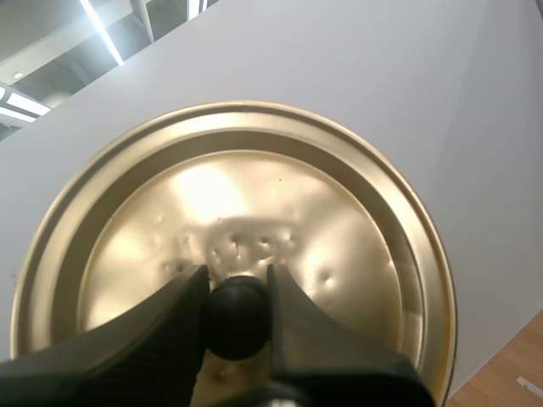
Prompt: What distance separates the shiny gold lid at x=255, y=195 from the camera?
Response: It's 0.150 m away.

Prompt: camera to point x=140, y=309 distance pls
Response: Estimated at 0.087 m.

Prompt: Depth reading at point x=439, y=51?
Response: The depth is 0.524 m.

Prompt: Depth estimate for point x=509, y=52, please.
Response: 0.566 m from the camera.

